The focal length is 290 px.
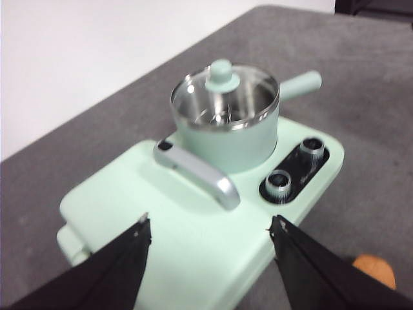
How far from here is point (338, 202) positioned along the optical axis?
43.8 cm

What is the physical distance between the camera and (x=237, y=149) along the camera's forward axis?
39.6cm

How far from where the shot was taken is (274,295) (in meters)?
0.358

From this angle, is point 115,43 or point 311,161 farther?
point 115,43

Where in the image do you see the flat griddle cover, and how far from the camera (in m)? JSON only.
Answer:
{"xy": [180, 226], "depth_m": 0.339}

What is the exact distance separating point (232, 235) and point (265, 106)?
0.675ft

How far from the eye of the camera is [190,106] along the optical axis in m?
0.439

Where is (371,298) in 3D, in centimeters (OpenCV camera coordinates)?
(3.7, 3.3, 6.7)

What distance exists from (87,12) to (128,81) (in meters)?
0.193

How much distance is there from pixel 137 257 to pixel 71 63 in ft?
2.187

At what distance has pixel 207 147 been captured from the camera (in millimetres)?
399

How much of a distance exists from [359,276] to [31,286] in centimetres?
46.8

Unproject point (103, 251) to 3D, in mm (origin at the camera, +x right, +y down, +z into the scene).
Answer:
(-34, 30, 92)

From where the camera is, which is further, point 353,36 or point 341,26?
point 341,26

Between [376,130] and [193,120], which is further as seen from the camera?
[376,130]

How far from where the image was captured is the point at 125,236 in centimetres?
10.2

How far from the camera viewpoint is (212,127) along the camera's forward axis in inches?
14.77

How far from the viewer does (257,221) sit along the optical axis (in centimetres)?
33.0
